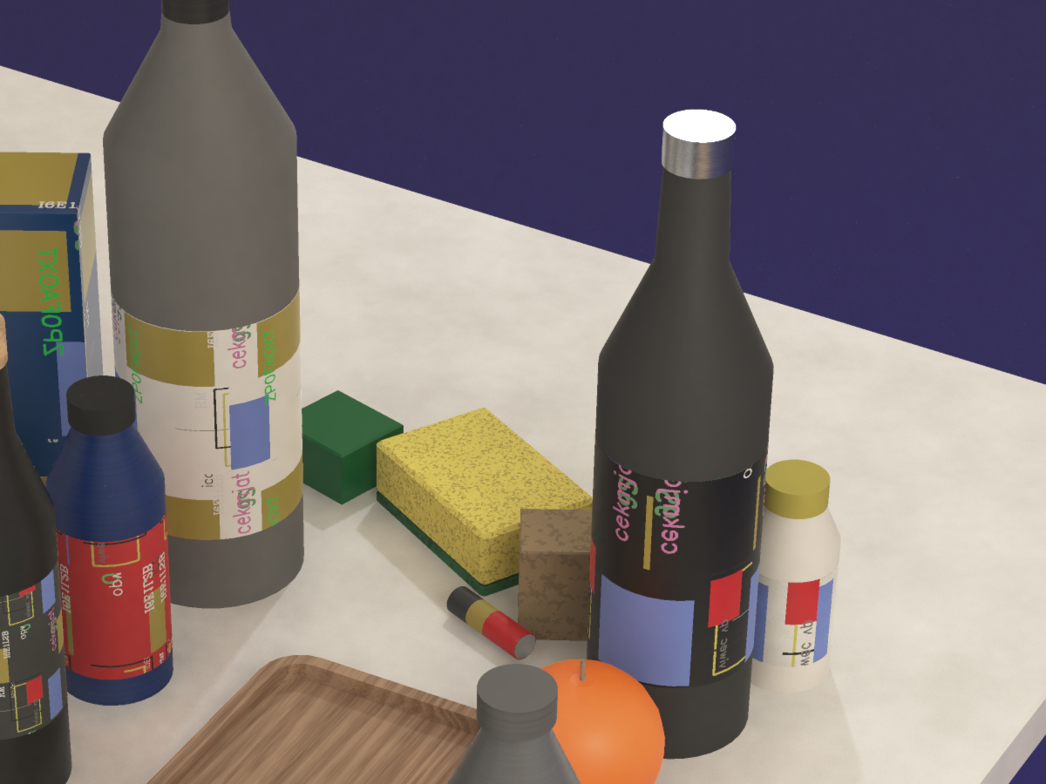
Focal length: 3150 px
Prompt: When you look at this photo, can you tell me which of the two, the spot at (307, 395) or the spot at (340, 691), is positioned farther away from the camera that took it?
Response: The spot at (307, 395).

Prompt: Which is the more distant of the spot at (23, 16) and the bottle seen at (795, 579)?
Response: The spot at (23, 16).

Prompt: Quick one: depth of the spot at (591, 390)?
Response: 1.70 m.

